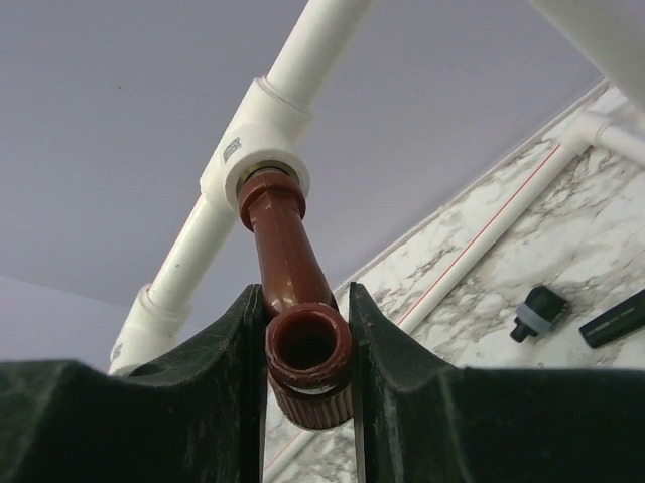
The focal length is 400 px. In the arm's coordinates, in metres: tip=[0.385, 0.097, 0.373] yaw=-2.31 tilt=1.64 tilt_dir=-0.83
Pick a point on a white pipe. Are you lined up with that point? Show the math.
White pipe: at (601, 27)
Going straight down, the gripper lands: right of the picture
Error right in the picture ≈ 0.127 m, ignoring height (the point only appears left of the landing spot because of the viewpoint)
Error up in the picture ≈ 0.102 m
Picture right, in the arm's axes = (cos(yaw), sin(yaw)) = (cos(-2.31), sin(-2.31)) = (-0.674, -0.739)
Picture up, in the arm's axes = (-sin(yaw), cos(yaw)) = (0.739, -0.674)
Move = error right × picture right + error up × picture up = 0.127 × (-0.674, -0.739) + 0.102 × (0.739, -0.674) = (-0.010, -0.163) m
Goal = tip + move = (0.385, 0.097) + (-0.010, -0.163) = (0.375, -0.066) m
Length of the move = √((-0.010)² + (-0.163)²) = 0.163 m
Lined up (within 0.02 m)? 0.163 ≥ 0.02, so no
